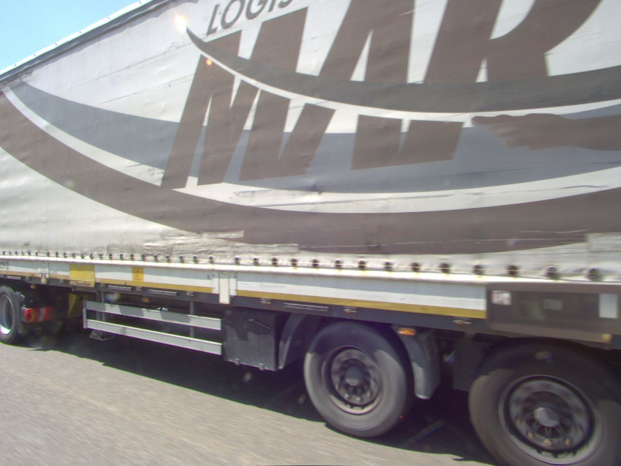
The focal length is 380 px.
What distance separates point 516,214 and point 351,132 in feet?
4.12

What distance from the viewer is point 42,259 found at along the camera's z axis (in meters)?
5.15

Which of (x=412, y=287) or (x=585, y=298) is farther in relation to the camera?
(x=412, y=287)

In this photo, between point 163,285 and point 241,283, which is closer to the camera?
point 241,283

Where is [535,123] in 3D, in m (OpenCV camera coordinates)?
(1.33, -0.62, 2.29)

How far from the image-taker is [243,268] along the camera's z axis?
11.1 feet

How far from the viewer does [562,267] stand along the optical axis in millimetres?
2220

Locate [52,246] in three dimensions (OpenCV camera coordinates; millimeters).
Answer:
(-3441, 165, 5031)

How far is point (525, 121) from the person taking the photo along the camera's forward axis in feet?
7.59

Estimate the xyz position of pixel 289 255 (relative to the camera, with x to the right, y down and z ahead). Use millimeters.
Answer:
(-175, 179, 3153)

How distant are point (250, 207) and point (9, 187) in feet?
15.3

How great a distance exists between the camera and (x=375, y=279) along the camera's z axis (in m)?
2.77

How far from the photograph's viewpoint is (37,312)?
5244mm

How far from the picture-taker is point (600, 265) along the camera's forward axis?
2.14 meters

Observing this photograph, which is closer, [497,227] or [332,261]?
[497,227]

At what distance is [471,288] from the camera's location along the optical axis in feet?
8.11

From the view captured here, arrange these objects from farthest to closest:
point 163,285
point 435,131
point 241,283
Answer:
1. point 163,285
2. point 241,283
3. point 435,131

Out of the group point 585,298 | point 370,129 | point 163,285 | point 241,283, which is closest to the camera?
point 585,298

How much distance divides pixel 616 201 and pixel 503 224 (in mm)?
555

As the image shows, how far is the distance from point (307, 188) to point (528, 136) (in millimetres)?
1543

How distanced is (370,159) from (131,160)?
9.27 feet

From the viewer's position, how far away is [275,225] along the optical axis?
320cm

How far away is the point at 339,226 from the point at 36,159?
4.85 meters
